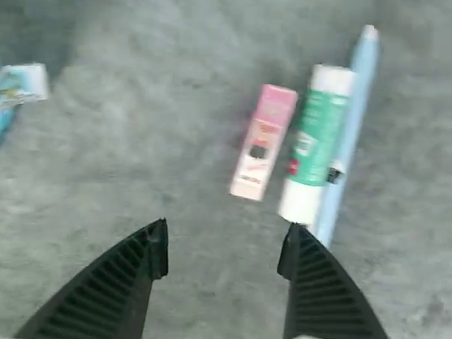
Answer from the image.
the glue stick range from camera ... 18.7cm.
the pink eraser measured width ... 1.9cm.
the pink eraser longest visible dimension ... 5.9cm.
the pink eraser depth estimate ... 18.8cm.
